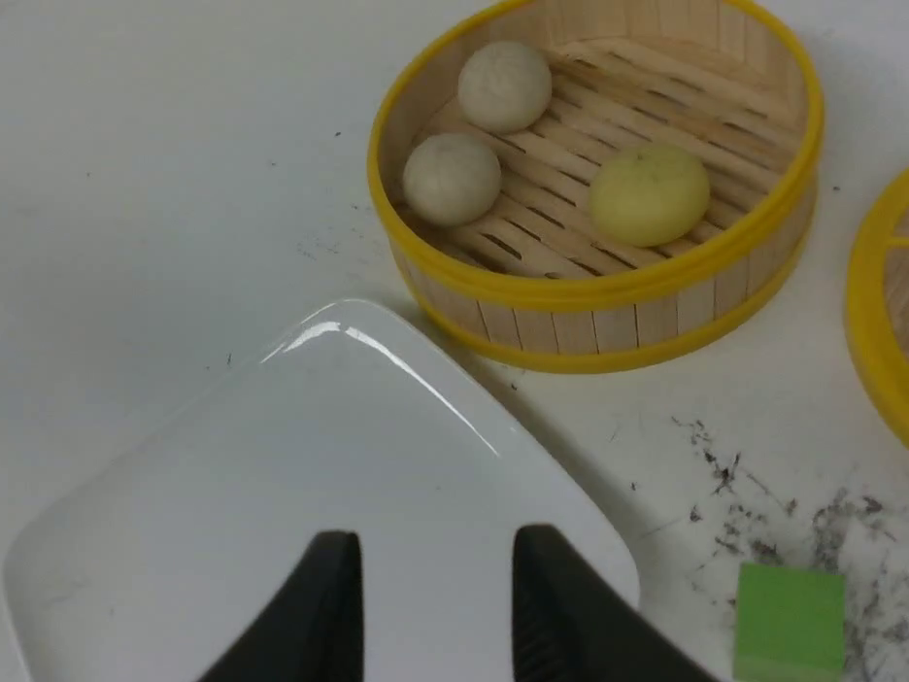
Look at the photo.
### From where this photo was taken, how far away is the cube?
31.1 cm

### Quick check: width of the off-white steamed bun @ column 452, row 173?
5.0 cm

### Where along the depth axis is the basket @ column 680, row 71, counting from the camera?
48.4 cm

